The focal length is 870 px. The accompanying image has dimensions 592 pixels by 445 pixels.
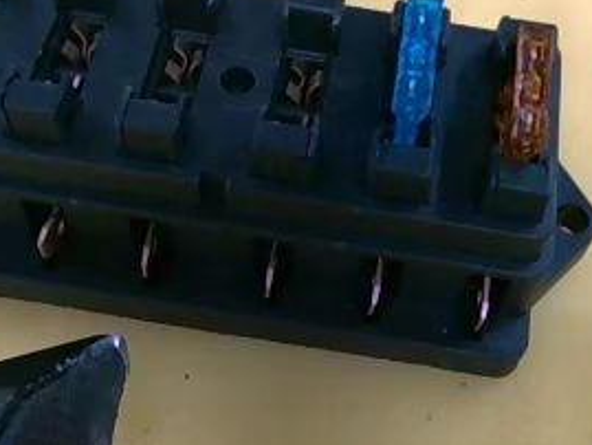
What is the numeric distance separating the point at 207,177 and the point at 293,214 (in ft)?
0.040

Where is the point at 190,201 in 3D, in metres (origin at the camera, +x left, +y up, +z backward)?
(0.014, 0.003, -0.117)

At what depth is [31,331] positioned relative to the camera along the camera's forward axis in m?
0.131

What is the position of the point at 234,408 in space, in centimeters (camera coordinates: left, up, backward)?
(0.9, -2.7, -12.5)

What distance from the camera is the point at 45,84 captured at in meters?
0.113

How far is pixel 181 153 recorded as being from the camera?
11.6 cm

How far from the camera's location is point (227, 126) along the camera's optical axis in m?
0.119

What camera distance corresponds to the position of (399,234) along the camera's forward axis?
0.378ft

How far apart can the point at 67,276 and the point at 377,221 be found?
4.6cm

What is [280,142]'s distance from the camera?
11.1cm

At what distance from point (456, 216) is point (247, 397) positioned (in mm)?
41

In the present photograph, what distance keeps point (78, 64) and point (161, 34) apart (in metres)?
0.013

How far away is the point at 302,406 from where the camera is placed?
0.125 m

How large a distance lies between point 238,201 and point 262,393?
30 mm

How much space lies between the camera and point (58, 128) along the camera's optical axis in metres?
0.114

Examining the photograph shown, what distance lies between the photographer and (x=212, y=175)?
11.5 cm

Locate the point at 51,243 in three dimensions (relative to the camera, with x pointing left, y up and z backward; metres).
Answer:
(0.034, -0.003, -0.124)
